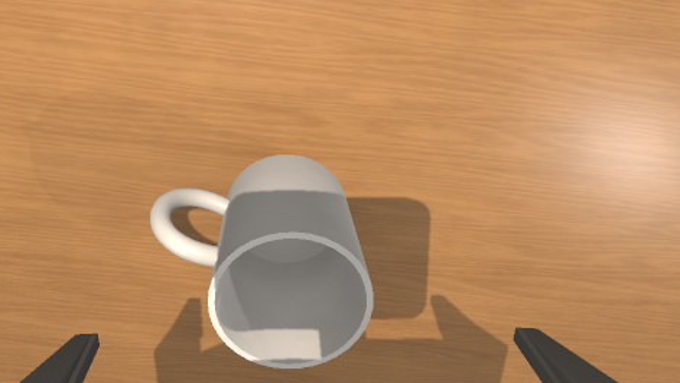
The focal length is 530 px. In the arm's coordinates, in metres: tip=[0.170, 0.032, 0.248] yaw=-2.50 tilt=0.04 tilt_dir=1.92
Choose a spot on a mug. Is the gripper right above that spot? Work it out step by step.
Mug: pixel (282, 278)
Going straight down, the gripper lands at: (289, 128)
Gap right in the image ≈ -0.003 m
Gap up in the image ≈ -0.086 m
Image right, in the arm's axes = (cos(yaw), sin(yaw)) = (cos(-2.50), sin(-2.50)) = (-0.801, -0.598)
Image up, in the arm's axes = (-sin(yaw), cos(yaw)) = (0.598, -0.801)
Move = gap right × image right + gap up × image up = -0.003 × (-0.801, -0.598) + (-0.086) × (0.598, -0.801) = (-0.049, 0.071) m
New position = tip + move = (0.170, 0.032) + (-0.049, 0.071) = (0.121, 0.103) m
Distance to move = √((-0.049)² + 0.071²) = 0.086 m
Lined up (within 0.02 m)? 0.086 ≥ 0.02, so no
